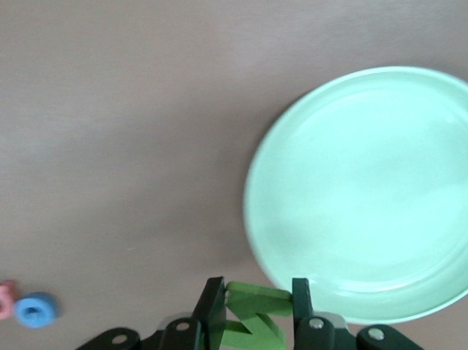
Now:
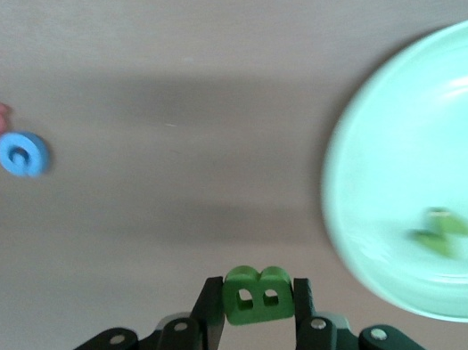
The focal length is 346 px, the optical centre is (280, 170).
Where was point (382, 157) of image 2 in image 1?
[295, 216]
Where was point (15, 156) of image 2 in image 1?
[30, 314]
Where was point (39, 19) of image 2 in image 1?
[9, 213]
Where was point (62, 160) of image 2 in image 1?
[66, 303]
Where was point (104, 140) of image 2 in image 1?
[89, 278]
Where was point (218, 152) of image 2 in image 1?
[174, 257]
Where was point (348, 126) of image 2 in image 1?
[249, 212]
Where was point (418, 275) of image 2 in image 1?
[369, 293]
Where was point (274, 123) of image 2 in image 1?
[203, 221]
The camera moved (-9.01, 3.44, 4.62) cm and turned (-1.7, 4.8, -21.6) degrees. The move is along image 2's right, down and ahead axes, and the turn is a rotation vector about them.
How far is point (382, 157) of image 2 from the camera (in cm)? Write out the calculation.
Match in image 1: (295, 216)
Lens distortion: small
Corrected for the turn = (295, 216) rotated by (1.7, -4.8, 21.6) degrees = (251, 203)
Shift in x = 251 - 382 = -131 px
Pixels from centre = 251 - 280 = -29 px
Depth = (focal length * move right - pixels from centre * move ahead) / shift = (346 * (-9.01) - (-29) * 4.62) / (-131) = (-3117.46 - (-133.98)) / (-131) = -2983.48 / (-131) = 22.8 cm
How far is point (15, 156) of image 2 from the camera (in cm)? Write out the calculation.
Match in image 1: (30, 314)
Lens distortion: small
Corrected for the turn = (30, 314) rotated by (1.7, -4.8, 21.6) degrees = (-51, 199)
Shift in x = -51 - 15 = -66 px
Pixels from centre = -51 - 280 = -331 px
Depth = (focal length * move right - pixels from centre * move ahead) / shift = (346 * (-9.01) - (-331) * 4.62) / (-66) = (-3117.46 - (-1529.22)) / (-66) = -1588.24 / (-66) = 24.1 cm
